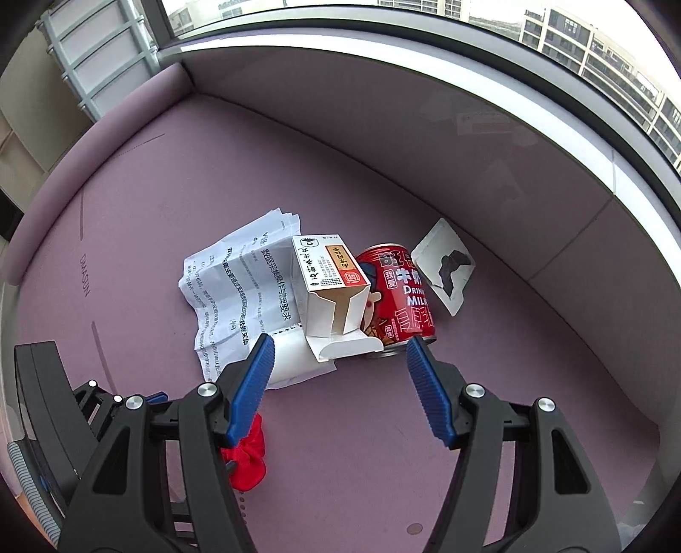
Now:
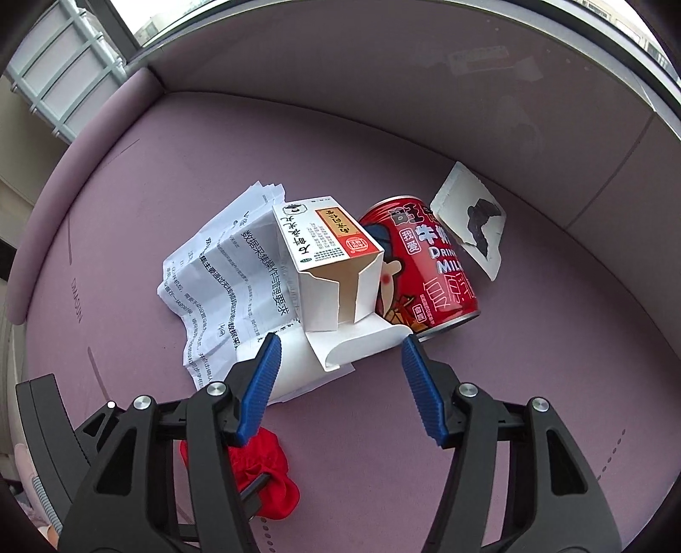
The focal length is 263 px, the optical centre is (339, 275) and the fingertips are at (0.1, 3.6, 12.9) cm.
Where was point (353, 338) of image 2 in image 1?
[340, 342]
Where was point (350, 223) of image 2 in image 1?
[349, 260]
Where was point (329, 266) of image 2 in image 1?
[330, 291]
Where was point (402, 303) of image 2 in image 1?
[378, 322]
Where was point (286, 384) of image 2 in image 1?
[282, 374]
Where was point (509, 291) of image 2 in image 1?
[466, 325]
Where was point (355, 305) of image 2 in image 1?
[345, 321]
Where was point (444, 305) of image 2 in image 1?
[408, 328]
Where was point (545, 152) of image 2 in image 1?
[516, 216]
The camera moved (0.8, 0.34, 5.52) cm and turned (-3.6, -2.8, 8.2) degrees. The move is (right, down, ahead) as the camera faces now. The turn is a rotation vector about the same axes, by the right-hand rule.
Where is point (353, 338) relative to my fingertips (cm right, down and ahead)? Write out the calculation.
Same point in image 1: (340, 342)
Lens distortion: small
With the camera's turn undone = (340, 342) rotated by (3.6, 2.8, -8.2) degrees = (361, 323)
Shift in y = 323 − 338 = -15 px
Pixels from centre = 323 − 275 = 48 px
Depth = (focal length × move down − pixels from centre × move ahead) ÷ shift = (263 × 0.34 − 48 × 5.52) ÷ (-15) = (89.42 − 264.96) ÷ (-15) = -175.54 ÷ (-15) = 11.7 cm
Right of the camera = (x − centre x) × depth ÷ focal length = (353 − 339) × 11.7 ÷ 263 = 0.6 cm
Down from the camera = (y − centre y) × depth ÷ focal length = (338 − 275) × 11.7 ÷ 263 = 2.8 cm
From the fingertips = (right, down, depth) − fingertips = (0.6, 2.8, 11.7) − (0.1, 3.6, 12.9) = (0.5, -0.8, -1.2) cm
If I closed now, would that point be between the fingertips? maybe
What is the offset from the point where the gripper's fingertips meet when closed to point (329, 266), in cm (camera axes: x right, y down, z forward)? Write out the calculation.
Same point in image 1: (330, 291)
Lens distortion: small
With the camera's turn undone = (330, 291) rotated by (3.6, 2.8, -8.2) degrees = (344, 275)
Shift in x = 344 − 329 = 15 px
Pixels from centre = 344 − 339 = 5 px
Depth = (focal length × move right − pixels from centre × move ahead) ÷ shift = (263 × 0.8 − 5 × 5.52) ÷ 15 = (210.4 − 27.6) ÷ 15 = 182.8 ÷ 15 = 12.2 cm
Right of the camera = (x − centre x) × depth ÷ focal length = (329 − 339) × 12.2 ÷ 263 = -0.5 cm
Down from the camera = (y − centre y) × depth ÷ focal length = (266 − 275) × 12.2 ÷ 263 = -0.4 cm
From the fingertips = (right, down, depth) − fingertips = (-0.5, -0.4, 12.2) − (0.1, 3.6, 12.9) = (-0.6, -4.0, -0.7) cm
If I closed now, would that point be between the fingertips? no
